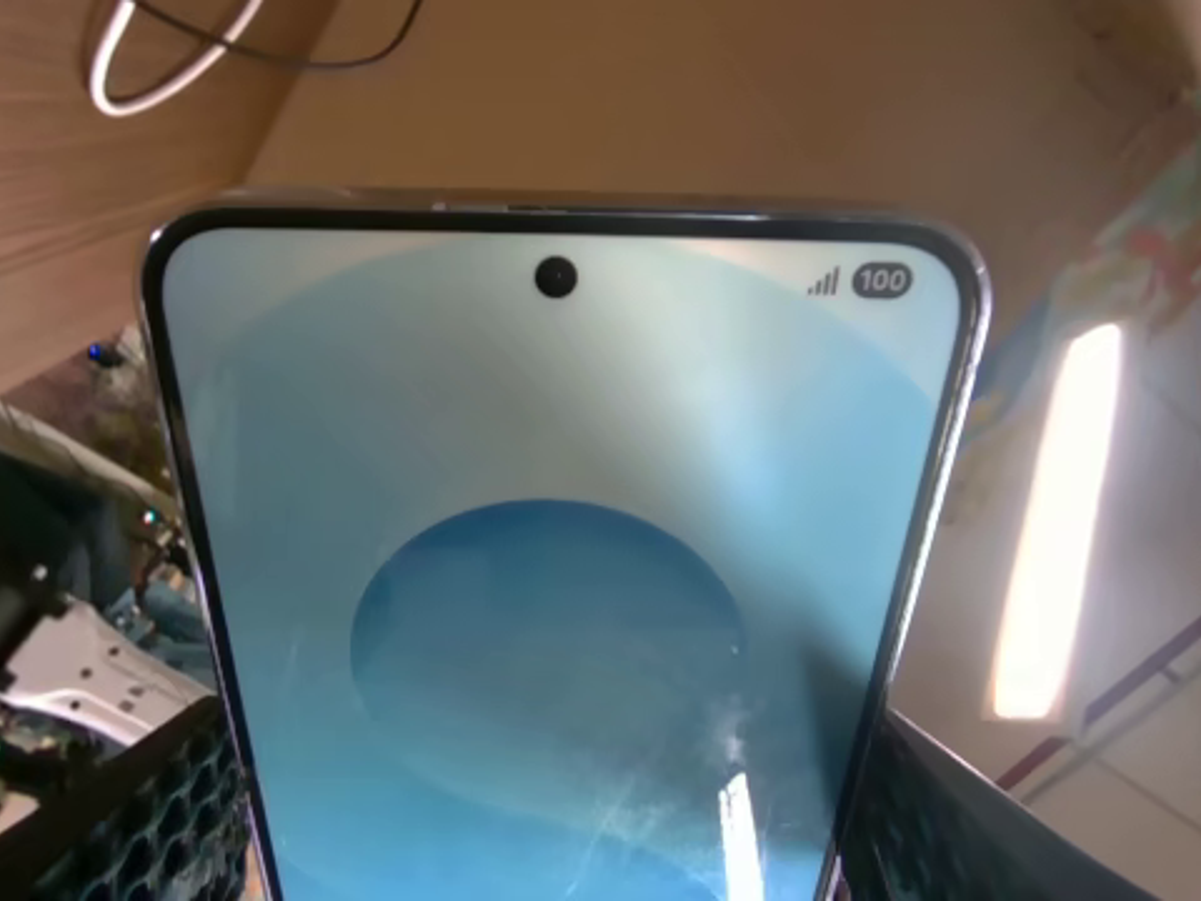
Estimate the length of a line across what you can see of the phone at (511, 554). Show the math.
True size ~ 7.3 cm
Opposite edges: (194, 552), (922, 558)
Size in pixels = sqrt((922 - 194)**2 + (558 - 552)**2) = 728 px
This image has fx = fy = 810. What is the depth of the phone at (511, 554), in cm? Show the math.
Depth = focal length * true size / size in pixels = 810 * 7.3 / 728 = 8.1 cm
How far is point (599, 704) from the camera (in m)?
0.089
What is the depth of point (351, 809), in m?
0.095
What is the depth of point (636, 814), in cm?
9.4
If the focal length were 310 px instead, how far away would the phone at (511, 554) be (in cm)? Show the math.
Depth = focal length * true size / size in pixels = 310 * 7.3 / 728 = 3.1 cm
